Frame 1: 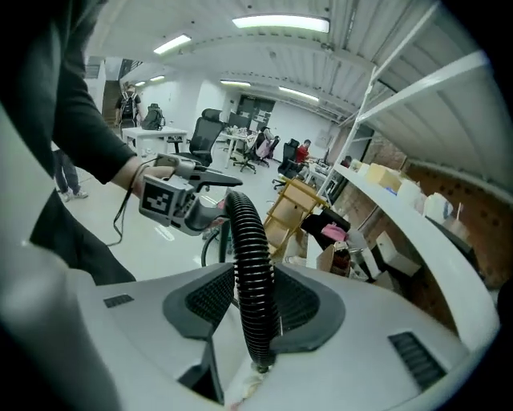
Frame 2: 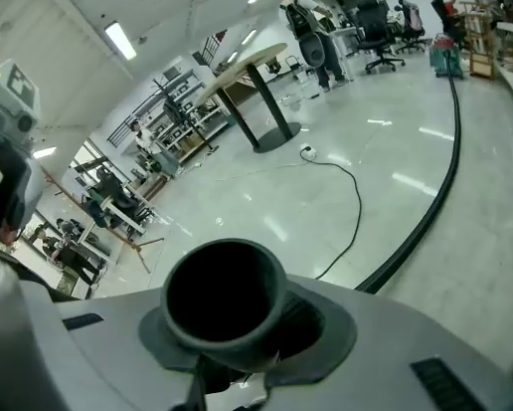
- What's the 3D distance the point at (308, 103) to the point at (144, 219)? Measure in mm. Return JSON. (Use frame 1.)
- {"answer_mm": 5419}
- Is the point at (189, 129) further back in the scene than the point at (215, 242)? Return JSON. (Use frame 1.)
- {"answer": true}
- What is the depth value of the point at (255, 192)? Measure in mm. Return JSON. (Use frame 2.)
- {"answer_mm": 1107}
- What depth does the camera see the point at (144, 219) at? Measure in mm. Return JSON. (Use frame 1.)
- {"answer_mm": 1051}
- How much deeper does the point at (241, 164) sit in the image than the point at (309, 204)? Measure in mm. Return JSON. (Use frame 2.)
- {"answer_mm": 829}
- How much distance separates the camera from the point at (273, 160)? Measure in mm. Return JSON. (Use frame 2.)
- {"answer_mm": 1272}
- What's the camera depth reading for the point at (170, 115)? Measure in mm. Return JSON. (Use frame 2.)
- {"answer_mm": 2251}
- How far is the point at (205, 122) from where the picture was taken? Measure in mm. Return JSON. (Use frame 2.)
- {"answer_mm": 3694}
